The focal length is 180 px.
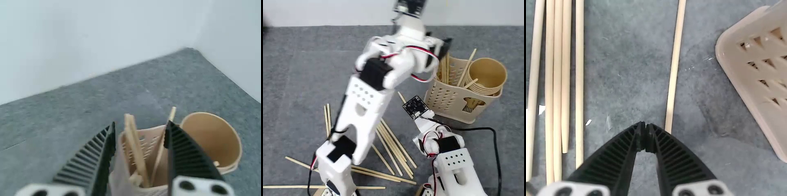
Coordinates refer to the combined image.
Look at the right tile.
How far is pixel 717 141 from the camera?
0.562ft

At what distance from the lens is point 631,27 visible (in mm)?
152

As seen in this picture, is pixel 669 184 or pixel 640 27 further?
pixel 640 27

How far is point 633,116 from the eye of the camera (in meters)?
0.157

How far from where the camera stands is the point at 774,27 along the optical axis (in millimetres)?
100

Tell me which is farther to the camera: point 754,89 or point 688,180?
point 754,89

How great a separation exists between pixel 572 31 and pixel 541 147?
96 mm

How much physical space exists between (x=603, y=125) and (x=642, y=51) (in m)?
0.070

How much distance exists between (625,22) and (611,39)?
18mm

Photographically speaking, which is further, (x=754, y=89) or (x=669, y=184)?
(x=754, y=89)

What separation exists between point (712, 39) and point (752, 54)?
48 millimetres

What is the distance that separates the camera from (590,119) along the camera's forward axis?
151 mm

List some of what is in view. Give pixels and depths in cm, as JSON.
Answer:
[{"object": "loose chopstick", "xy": [673, 69], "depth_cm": 15.7}]

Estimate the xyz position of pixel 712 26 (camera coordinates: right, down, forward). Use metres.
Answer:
(0.046, -0.064, 0.164)

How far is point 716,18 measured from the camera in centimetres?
16.4

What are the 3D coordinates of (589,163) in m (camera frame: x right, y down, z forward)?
(-0.034, 0.031, 0.089)

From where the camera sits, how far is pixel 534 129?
0.476 feet

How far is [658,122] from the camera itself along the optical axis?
0.161m
